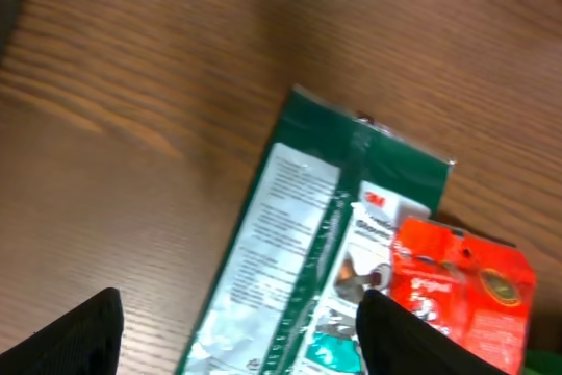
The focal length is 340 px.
If the gripper must move away from the green pack near (307, 240), should it shift left or right in this view? -> Left
In image pixel coordinates, with x growing rightward, does the green pack near (307, 240) have a smaller x value than the red pouch near (460, 286)? -> Yes
